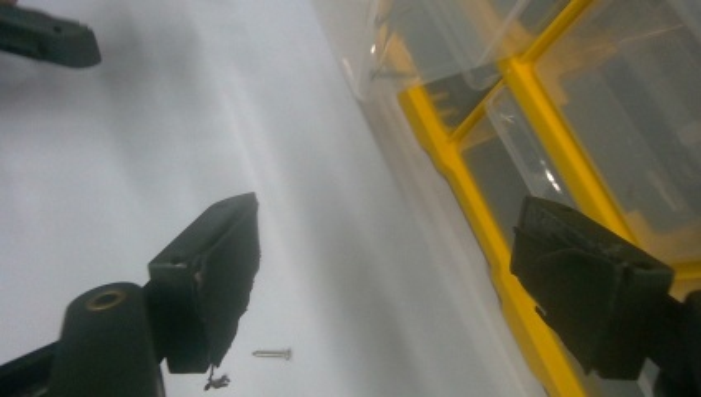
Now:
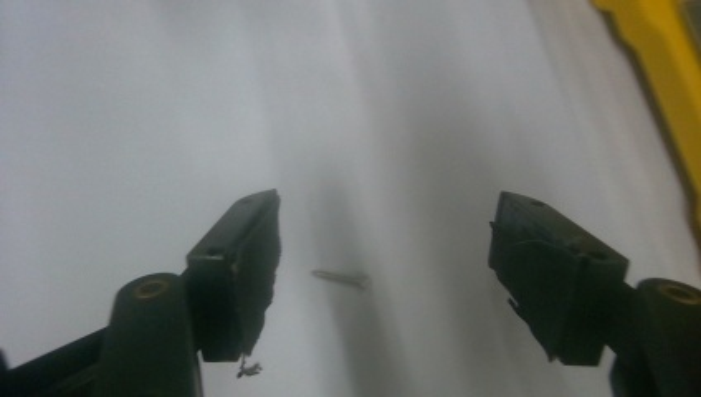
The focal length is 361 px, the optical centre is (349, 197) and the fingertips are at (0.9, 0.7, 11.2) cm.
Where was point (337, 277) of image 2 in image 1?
[269, 354]
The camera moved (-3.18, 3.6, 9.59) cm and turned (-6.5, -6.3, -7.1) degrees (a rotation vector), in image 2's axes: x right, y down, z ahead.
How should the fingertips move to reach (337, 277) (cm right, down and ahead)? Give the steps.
In image 1: (269, 354)
Lens distortion: small
Without the rotation = (269, 354) rotated by (6.5, 6.3, 7.1) degrees = (297, 297)
Parallax in x = 297 − 337 = -40 px
Pixels from centre = 297 − 349 = -52 px
Depth = (focal length × move right − pixels from centre × move ahead) / parallax = (361 × (-3.18) − (-52) × 9.59) / (-40) = (-1147.98 − (-498.68)) / (-40) = -649.3 / (-40) = 16.2 cm
Right of the camera = (x − centre x) × depth / focal length = (337 − 349) × 16.2 / 361 = -0.5 cm
Down from the camera = (y − centre y) × depth / focal length = (277 − 197) × 16.2 / 361 = 3.6 cm
Offset = (right, down, depth) − fingertips = (-0.5, 3.6, 16.2) − (0.9, 0.7, 11.2) = (-1.4, 2.9, 5.0) cm
Between the fingers? no
